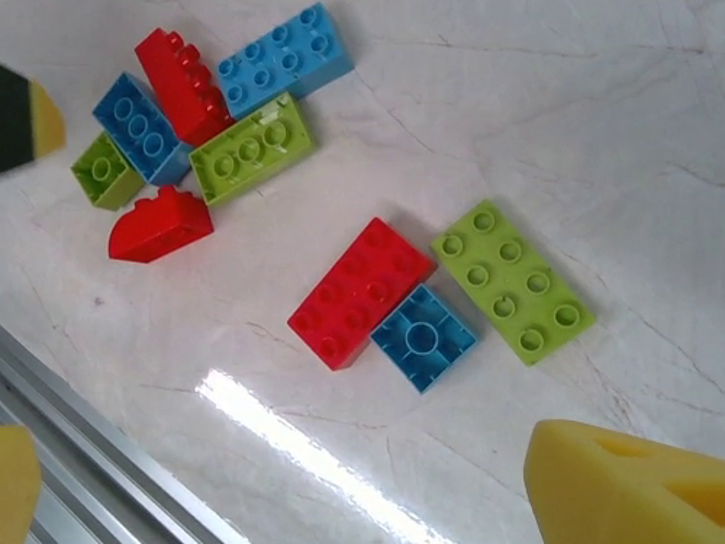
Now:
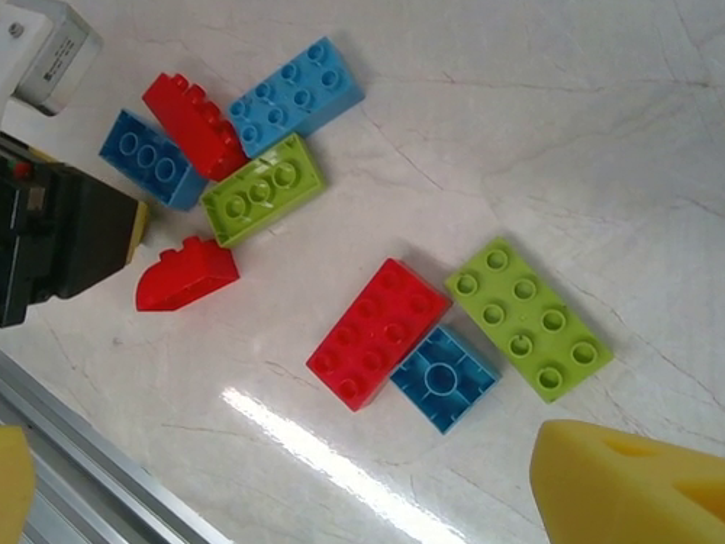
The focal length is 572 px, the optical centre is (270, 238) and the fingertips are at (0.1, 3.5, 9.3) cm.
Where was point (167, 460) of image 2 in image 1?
[143, 421]
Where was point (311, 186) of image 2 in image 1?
[300, 146]
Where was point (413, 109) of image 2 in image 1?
[407, 72]
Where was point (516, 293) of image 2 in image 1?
[502, 255]
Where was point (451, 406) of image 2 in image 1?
[431, 366]
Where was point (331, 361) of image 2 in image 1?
[312, 320]
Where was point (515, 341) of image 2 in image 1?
[498, 303]
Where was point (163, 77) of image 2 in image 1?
[157, 32]
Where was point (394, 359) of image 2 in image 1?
[375, 317]
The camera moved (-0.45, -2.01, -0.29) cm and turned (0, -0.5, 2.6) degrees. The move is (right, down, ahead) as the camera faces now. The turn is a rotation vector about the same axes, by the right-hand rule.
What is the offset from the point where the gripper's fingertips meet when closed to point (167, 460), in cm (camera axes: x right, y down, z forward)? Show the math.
Match in image 1: (143, 421)
Lens distortion: small
With the camera's turn undone = (143, 421) rotated by (0, 0.5, -2.6) degrees = (157, 426)
Shift in y = 426 - 460 = -34 px
Pixels from centre = 426 - 238 = 188 px
Depth = (focal length * move down - pixels from centre * move ahead) / shift = (572 * (-2.01) - 188 * (-0.29)) / (-34) = (-1149.72 - (-54.52)) / (-34) = -1095.2 / (-34) = 32.2 cm
Right of the camera = (x - centre x) * depth / focal length = (167 - 270) * 32.2 / 572 = -5.8 cm
Down from the camera = (y - centre y) * depth / focal length = (460 - 238) * 32.2 / 572 = 12.5 cm
Offset = (right, down, depth) - fingertips = (-5.8, 12.5, 32.2) - (0.1, 3.5, 9.3) = (-5.9, 9.0, 22.9) cm
If I closed now, would that point be between the fingertips? no
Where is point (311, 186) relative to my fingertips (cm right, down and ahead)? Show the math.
Match in image 1: (300, 146)
Lens distortion: small
With the camera's turn undone = (300, 146) rotated by (0, 0.5, -2.6) degrees = (301, 145)
Shift in y = 145 - 186 = -41 px
Pixels from centre = 145 - 238 = -93 px
Depth = (focal length * move down - pixels from centre * move ahead) / shift = (572 * (-2.01) - (-93) * (-0.29)) / (-41) = (-1149.72 - 26.97) / (-41) = -1176.69 / (-41) = 28.7 cm
Right of the camera = (x - centre x) * depth / focal length = (311 - 270) * 28.7 / 572 = 2.1 cm
Down from the camera = (y - centre y) * depth / focal length = (186 - 238) * 28.7 / 572 = -2.6 cm
Offset = (right, down, depth) - fingertips = (2.1, -2.6, 28.7) - (0.1, 3.5, 9.3) = (2.0, -6.1, 19.4) cm
If I closed now, would that point be between the fingertips? no
